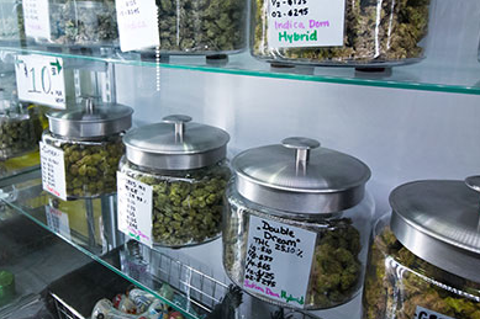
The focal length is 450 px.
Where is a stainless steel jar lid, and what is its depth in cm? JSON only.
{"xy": [300, 177], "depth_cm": 48.9}
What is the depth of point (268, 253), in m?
0.495
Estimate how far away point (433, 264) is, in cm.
39.1
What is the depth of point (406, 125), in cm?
56.9
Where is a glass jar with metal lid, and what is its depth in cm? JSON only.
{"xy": [297, 223], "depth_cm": 48.2}
